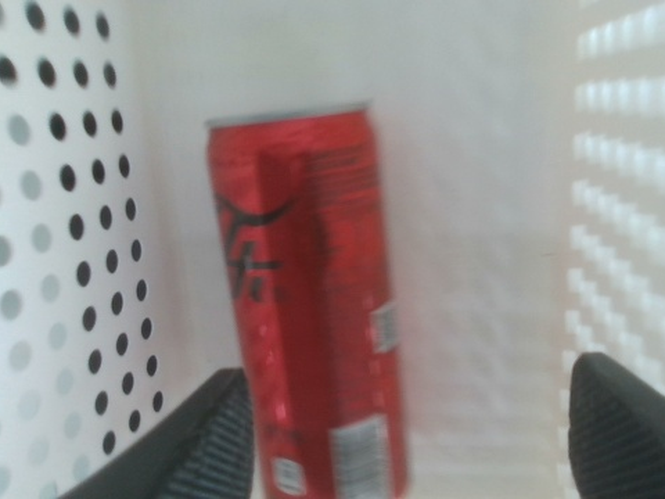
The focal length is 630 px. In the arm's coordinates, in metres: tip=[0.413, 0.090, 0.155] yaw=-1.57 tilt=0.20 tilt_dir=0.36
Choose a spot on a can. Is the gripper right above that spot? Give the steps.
Can: pixel (344, 327)
Going straight down, the gripper lands at: (429, 266)
Offset right in the image ≈ -0.024 m
Offset up in the image ≈ -0.005 m
Image right, in the arm's axes = (cos(yaw), sin(yaw)) = (cos(-1.57), sin(-1.57)) = (0.001, -1.000)
Image up, in the arm's axes = (-sin(yaw), cos(yaw)) = (1.000, 0.001)
Move = offset right × image right + offset up × image up = -0.024 × (0.001, -1.000) + (-0.005) × (1.000, 0.001) = (-0.005, 0.024) m
Target = tip + move = (0.413, 0.090) + (-0.005, 0.024) = (0.408, 0.114) m
Distance to move = √((-0.005)² + 0.024²) = 0.025 m
Lined up (within 0.02 m)? 0.025 ≥ 0.02, so no
